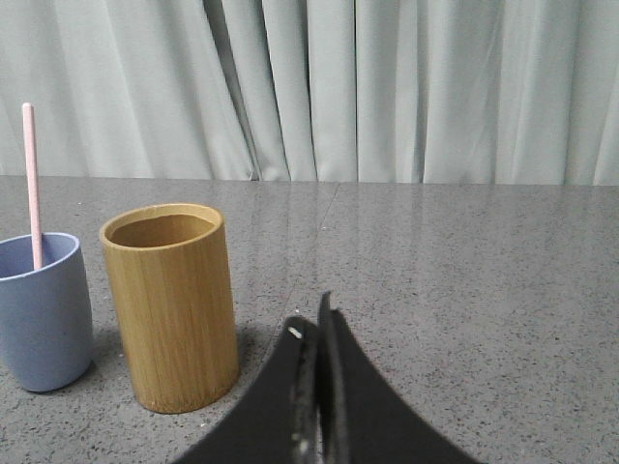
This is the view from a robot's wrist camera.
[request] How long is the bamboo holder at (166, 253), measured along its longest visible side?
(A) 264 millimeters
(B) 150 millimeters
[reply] B
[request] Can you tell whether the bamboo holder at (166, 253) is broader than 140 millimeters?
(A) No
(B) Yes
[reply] A
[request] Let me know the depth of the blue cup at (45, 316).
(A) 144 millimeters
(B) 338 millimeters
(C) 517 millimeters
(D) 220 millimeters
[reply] B
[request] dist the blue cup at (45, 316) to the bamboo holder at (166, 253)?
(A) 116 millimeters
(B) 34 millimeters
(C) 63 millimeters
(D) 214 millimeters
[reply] A
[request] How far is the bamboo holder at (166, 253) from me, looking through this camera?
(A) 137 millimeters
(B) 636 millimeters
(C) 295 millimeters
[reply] C
